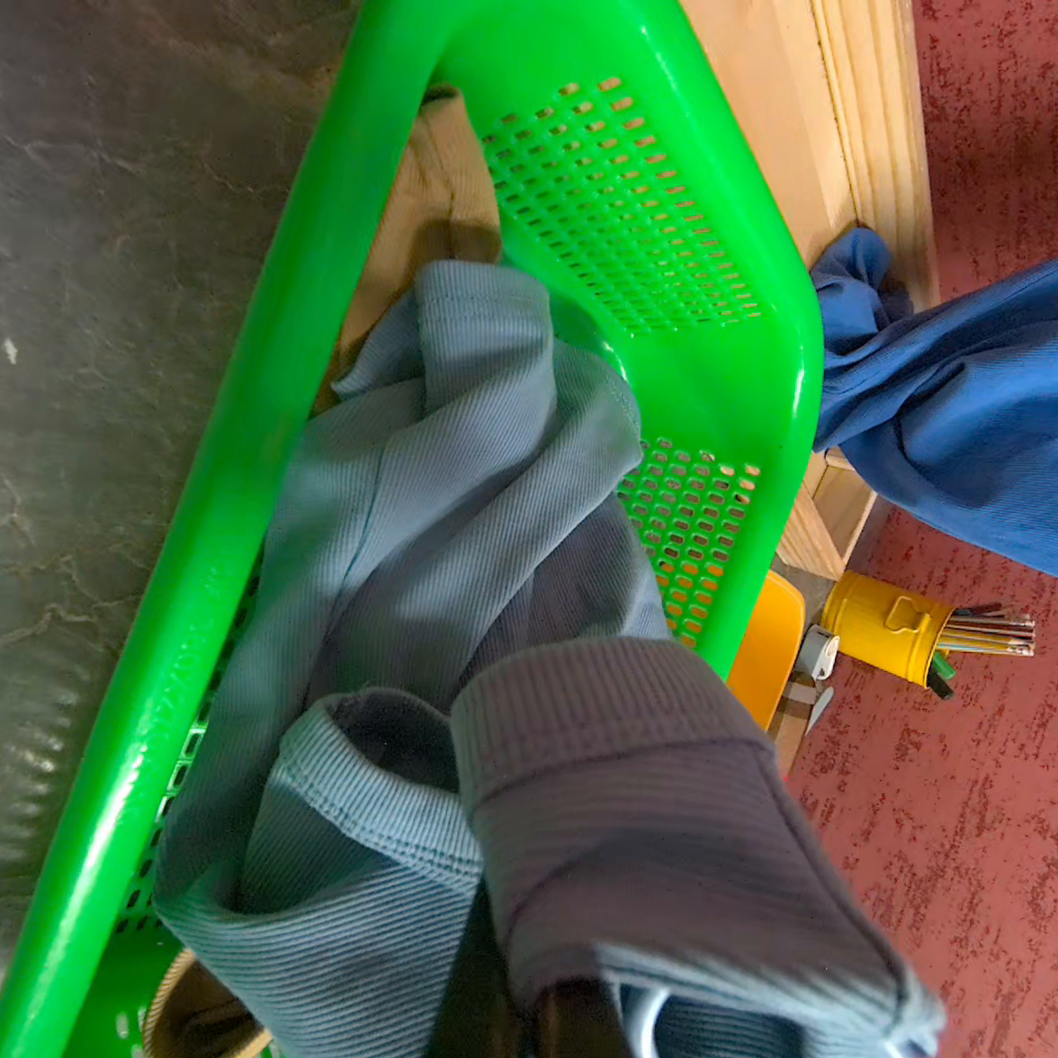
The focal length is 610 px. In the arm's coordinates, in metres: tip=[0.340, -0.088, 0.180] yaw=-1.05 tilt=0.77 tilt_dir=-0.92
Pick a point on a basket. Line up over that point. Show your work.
Basket: at (641, 222)
Where the gripper would land: (185, 554)
Offset right in the picture ~ 0.159 m
Offset up in the picture ~ 0.100 m
Picture right, in the arm's axes = (cos(yaw), sin(yaw)) = (cos(-1.05), sin(-1.05)) = (0.498, -0.867)
Picture up, in the arm's axes = (-sin(yaw), cos(yaw)) = (0.867, 0.498)
Move = offset right * picture right + offset up * picture up = 0.159 * (0.498, -0.867) + 0.100 * (0.867, 0.498) = (0.166, -0.088) m
Goal = tip + move = (0.340, -0.088) + (0.166, -0.088) = (0.506, -0.176) m
Length of the move = sqrt(0.166**2 + (-0.088)**2) = 0.188 m
Lined up already (within 0.02 m)? 0.188 >= 0.02, so no
